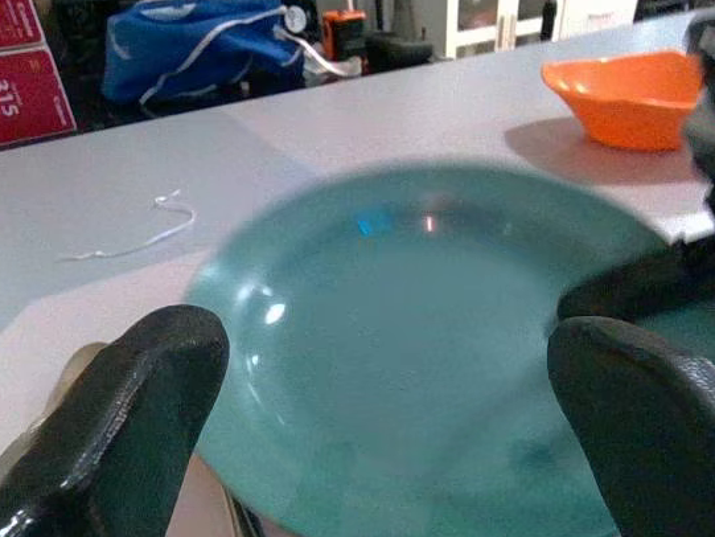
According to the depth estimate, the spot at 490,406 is 203mm from the camera.
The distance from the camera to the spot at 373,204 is 286mm.
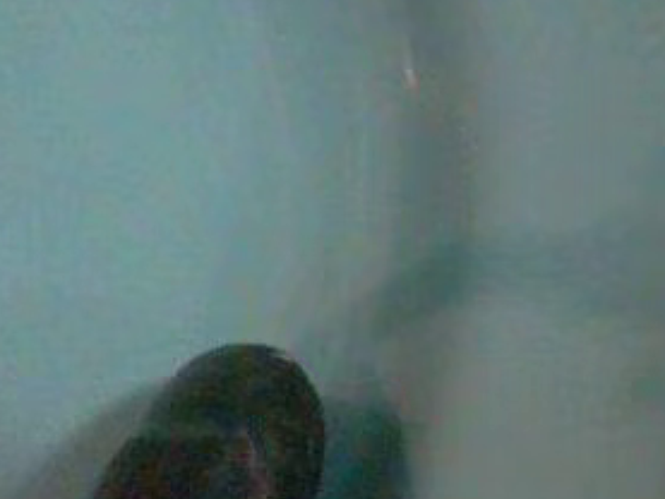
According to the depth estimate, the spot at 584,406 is 84mm from the camera.
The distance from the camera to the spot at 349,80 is 113mm.
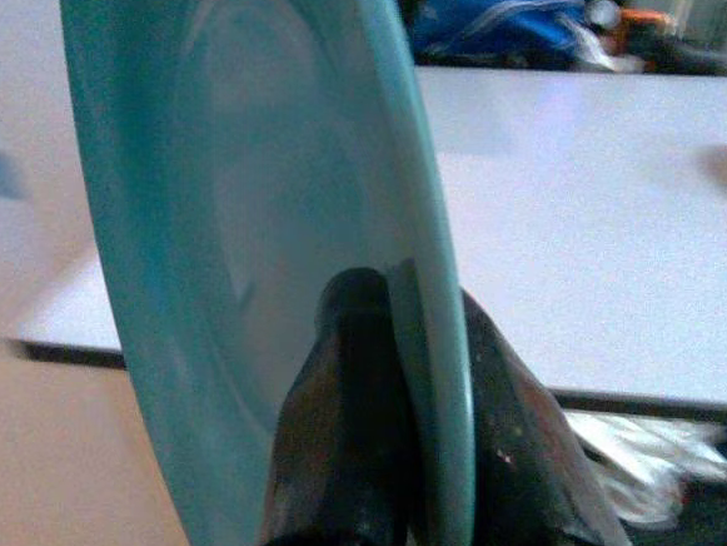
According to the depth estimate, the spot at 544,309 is 293mm from the camera.
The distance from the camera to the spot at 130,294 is 189mm.
